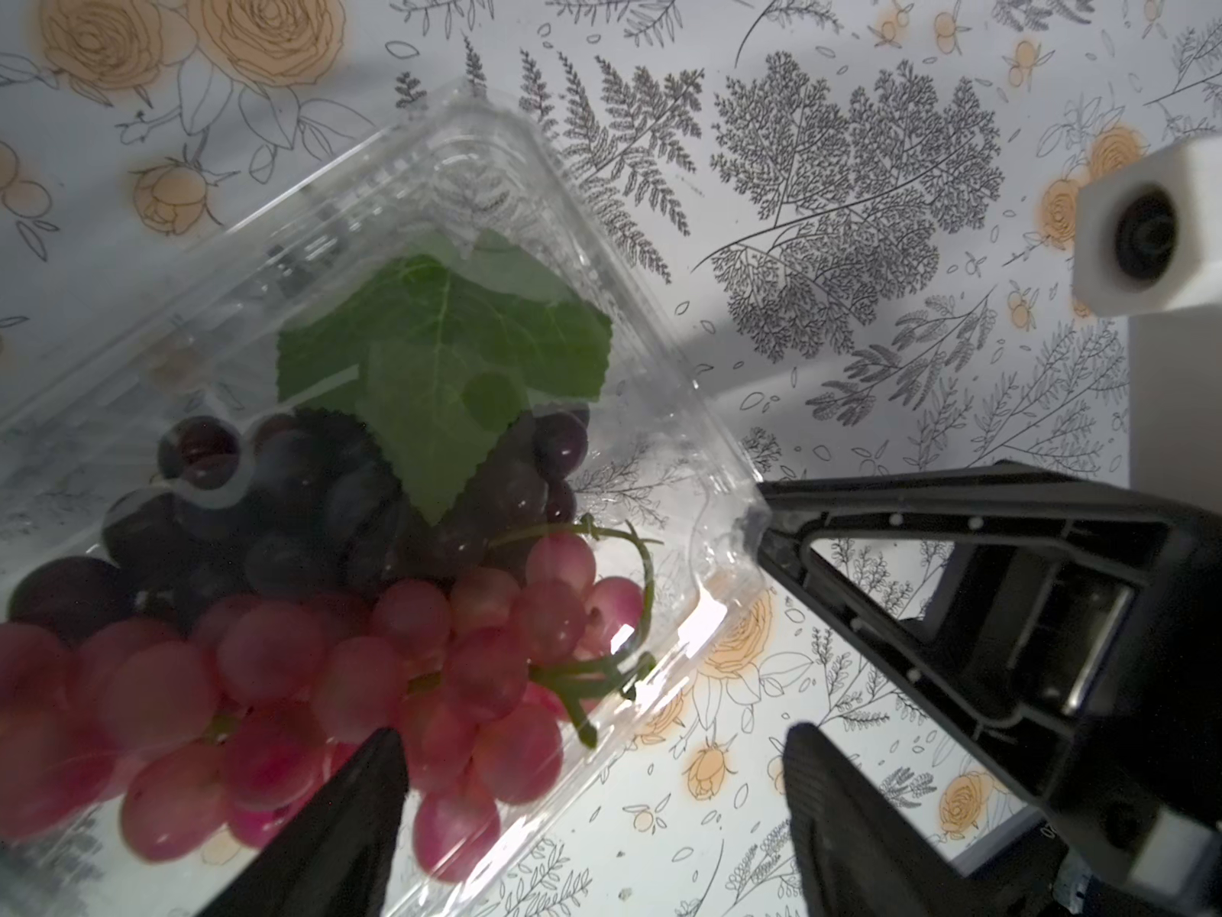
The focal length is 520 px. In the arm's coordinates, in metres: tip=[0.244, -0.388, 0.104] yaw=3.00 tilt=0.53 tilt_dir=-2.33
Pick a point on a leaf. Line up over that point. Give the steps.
Leaf: at (272, 106)
Going straight down, the gripper lands at: (507, 602)
Error right in the picture ≈ -0.067 m
Error up in the picture ≈ 0.142 m
Picture right, in the arm's axes = (cos(yaw), sin(yaw)) = (cos(3.00), sin(3.00)) = (-0.990, 0.141)
Picture up, in the arm's axes = (-sin(yaw), cos(yaw)) = (-0.141, -0.990)
Move = error right · picture right + error up · picture up = -0.067 · (-0.990, 0.141) + 0.142 · (-0.141, -0.990) = (0.046, -0.150) m
Goal = tip + move = (0.244, -0.388) + (0.046, -0.150) = (0.290, -0.538) m
Distance to move = √(0.046² + (-0.150)²) = 0.157 m
Already lined up (within 0.02 m)? 0.157 ≥ 0.02, so no
